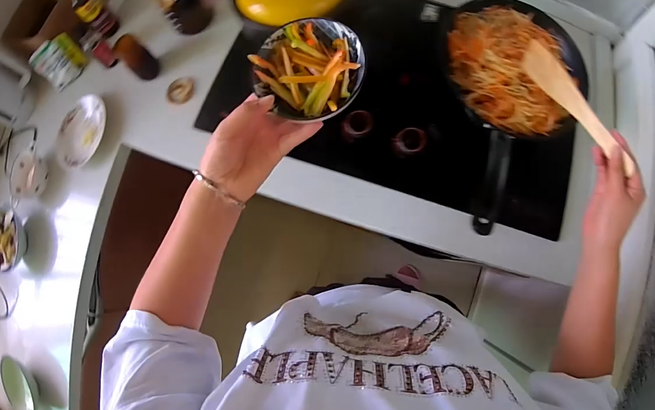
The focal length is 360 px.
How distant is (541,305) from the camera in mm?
717

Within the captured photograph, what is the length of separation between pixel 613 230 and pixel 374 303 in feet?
0.958

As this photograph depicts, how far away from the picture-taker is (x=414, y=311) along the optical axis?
1.291ft

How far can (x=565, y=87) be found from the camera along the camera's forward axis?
1.089 ft

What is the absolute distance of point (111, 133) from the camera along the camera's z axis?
67.3 cm

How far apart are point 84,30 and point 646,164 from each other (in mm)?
1182

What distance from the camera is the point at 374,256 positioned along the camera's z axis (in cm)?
133.4

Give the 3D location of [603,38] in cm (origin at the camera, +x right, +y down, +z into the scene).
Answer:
(61.9, -38.2, 56.4)

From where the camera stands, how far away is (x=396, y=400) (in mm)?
225

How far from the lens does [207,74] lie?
659 mm

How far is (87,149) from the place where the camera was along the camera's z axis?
665 millimetres

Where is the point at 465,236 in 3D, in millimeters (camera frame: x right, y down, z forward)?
(232, 55, 570)

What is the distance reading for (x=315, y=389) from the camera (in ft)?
0.767

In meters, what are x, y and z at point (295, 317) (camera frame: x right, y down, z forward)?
(-0.034, 0.114, 0.348)
